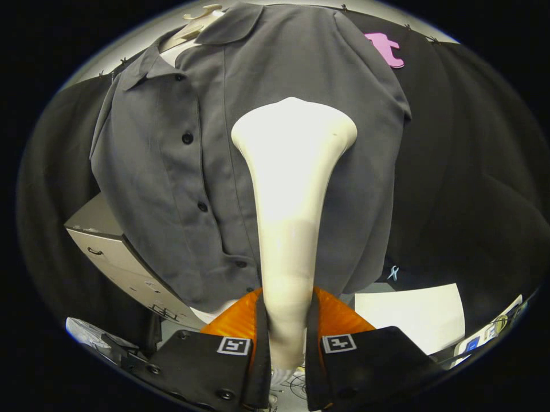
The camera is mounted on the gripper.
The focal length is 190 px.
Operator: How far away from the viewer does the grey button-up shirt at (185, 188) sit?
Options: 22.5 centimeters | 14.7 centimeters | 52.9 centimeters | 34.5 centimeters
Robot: 22.5 centimeters
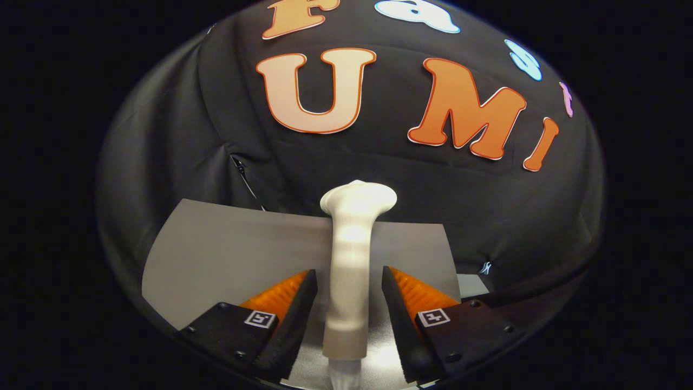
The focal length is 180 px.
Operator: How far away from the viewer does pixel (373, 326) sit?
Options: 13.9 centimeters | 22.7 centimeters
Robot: 13.9 centimeters
